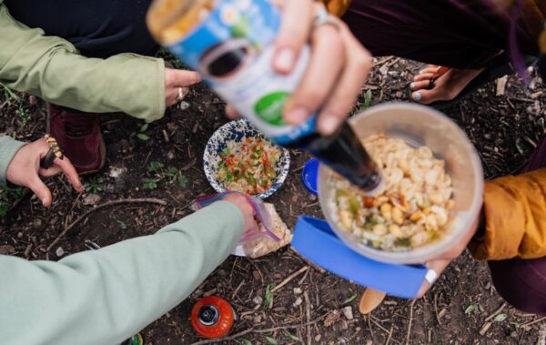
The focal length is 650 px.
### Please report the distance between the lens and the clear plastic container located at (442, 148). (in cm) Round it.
~74 cm.

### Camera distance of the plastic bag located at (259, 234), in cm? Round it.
~97 cm.

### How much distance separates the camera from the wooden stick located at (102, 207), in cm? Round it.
~106 cm.

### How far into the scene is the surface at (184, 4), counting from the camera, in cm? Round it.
~51 cm.

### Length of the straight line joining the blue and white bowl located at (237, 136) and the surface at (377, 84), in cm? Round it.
~26 cm.

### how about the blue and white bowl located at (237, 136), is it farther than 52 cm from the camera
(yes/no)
Yes.

